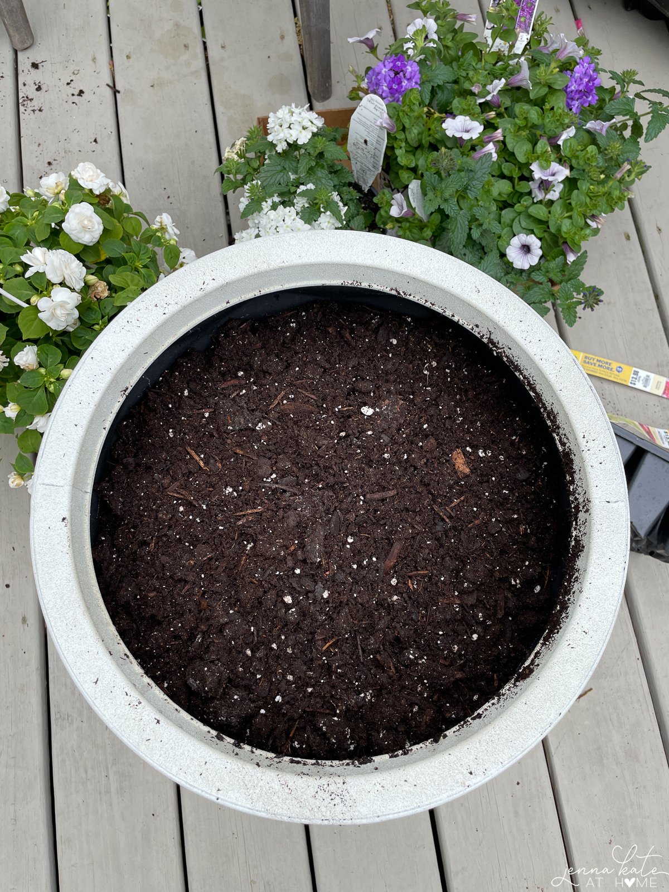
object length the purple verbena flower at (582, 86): 6 centimeters
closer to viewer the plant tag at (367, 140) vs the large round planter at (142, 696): the large round planter
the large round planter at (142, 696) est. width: 49 centimeters
